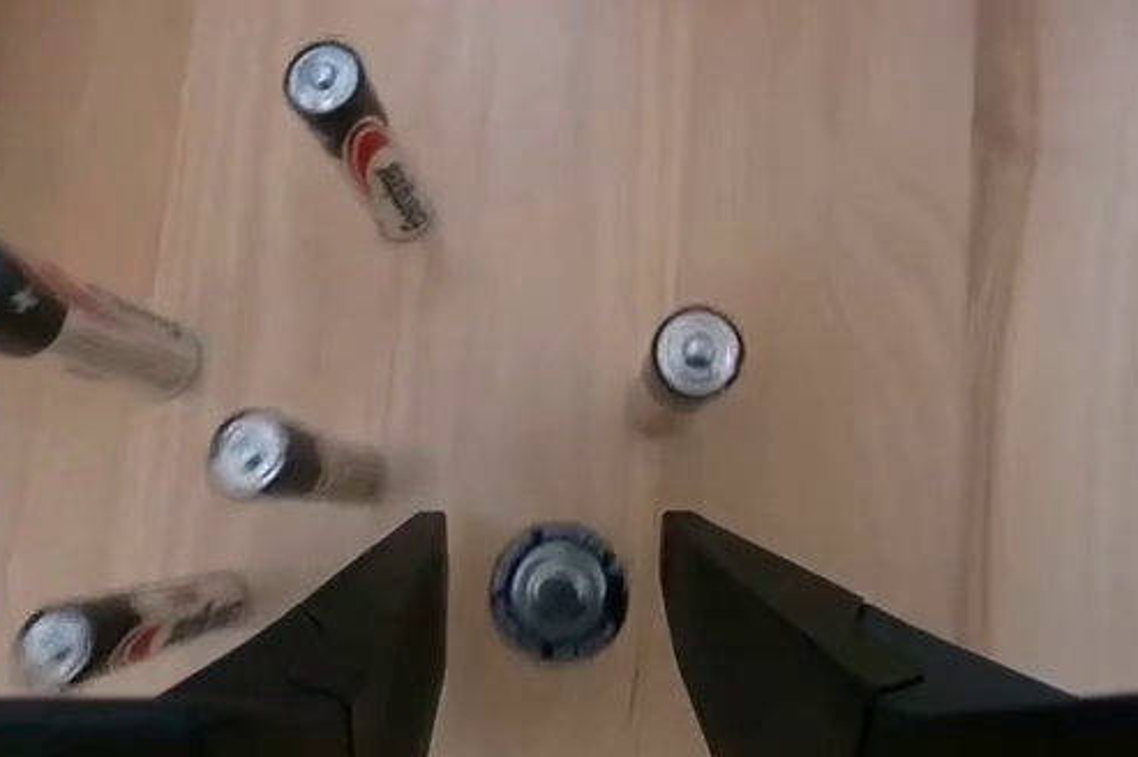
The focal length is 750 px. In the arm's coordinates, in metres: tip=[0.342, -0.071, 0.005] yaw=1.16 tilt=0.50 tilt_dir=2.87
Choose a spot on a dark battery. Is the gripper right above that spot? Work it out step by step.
Dark battery: at (93, 635)
Spot straight below the gripper: (560, 553)
Gap right in the picture ≈ -0.055 m
Gap up in the picture ≈ -0.010 m
Picture right, in the arm's axes = (cos(yaw), sin(yaw)) = (cos(1.16), sin(1.16)) = (0.399, 0.917)
Picture up, in the arm's axes = (-sin(yaw), cos(yaw)) = (-0.917, 0.399)
Move = gap right × picture right + gap up × picture up = -0.055 × (0.399, 0.917) + (-0.010) × (-0.917, 0.399) = (-0.013, -0.054) m
New position = tip + move = (0.342, -0.071) + (-0.013, -0.054) = (0.329, -0.125) m
Length of the move = √((-0.013)² + (-0.054)²) = 0.056 m
Lined up (within 0.02 m)? 0.056 ≥ 0.02, so no
